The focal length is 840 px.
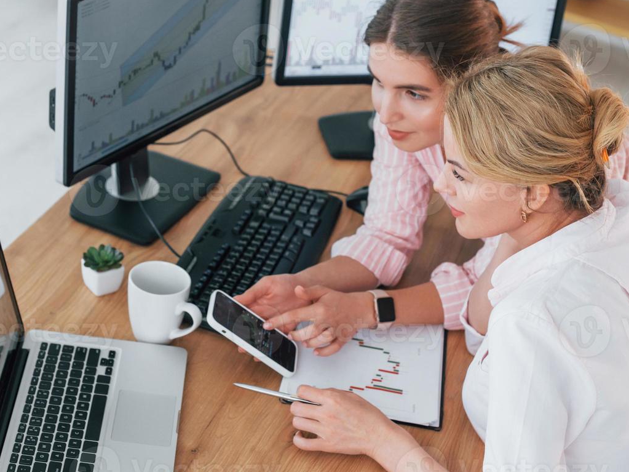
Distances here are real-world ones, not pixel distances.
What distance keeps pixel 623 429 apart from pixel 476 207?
315 mm

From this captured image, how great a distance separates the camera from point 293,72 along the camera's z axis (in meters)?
1.65

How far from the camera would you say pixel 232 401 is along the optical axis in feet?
3.77

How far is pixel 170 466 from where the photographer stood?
1038 mm

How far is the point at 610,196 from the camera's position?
115cm

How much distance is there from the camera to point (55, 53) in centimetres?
336

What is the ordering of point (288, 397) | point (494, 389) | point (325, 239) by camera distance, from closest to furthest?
point (494, 389), point (288, 397), point (325, 239)

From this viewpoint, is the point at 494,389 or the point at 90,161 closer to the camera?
the point at 494,389

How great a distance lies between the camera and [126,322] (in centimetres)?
123

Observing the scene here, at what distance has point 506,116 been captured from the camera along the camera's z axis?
1010 millimetres

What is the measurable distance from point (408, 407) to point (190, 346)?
323mm

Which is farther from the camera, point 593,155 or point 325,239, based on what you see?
point 325,239

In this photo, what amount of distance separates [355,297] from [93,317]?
394mm

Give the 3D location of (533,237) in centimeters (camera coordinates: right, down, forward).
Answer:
(29, 0, 112)

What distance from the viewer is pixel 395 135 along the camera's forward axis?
1.37m

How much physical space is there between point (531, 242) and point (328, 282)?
352 millimetres

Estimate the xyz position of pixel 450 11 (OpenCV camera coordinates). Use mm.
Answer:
(214, -354, 1313)

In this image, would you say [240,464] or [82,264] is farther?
[82,264]

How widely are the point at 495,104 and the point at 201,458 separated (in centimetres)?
58

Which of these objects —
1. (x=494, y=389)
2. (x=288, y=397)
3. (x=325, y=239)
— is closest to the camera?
(x=494, y=389)

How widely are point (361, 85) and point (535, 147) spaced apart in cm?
90

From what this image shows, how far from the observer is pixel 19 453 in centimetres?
101

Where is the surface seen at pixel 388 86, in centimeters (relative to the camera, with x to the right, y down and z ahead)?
(12, -24, 133)
